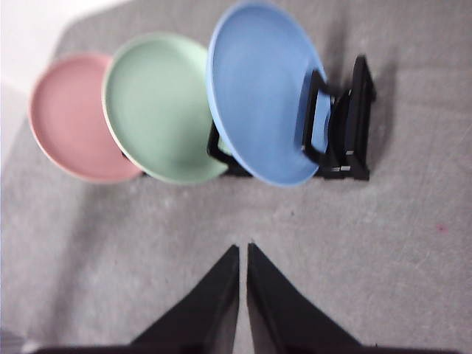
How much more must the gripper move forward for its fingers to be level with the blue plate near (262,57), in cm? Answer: 28.9 cm in the pointing direction.
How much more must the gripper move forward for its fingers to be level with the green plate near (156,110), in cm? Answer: 32.3 cm in the pointing direction.
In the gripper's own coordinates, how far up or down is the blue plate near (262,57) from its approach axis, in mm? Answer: Go 61 mm up.
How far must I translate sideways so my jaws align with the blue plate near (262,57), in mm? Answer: About 23 mm right.
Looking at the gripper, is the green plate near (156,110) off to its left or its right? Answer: Left, that's it.
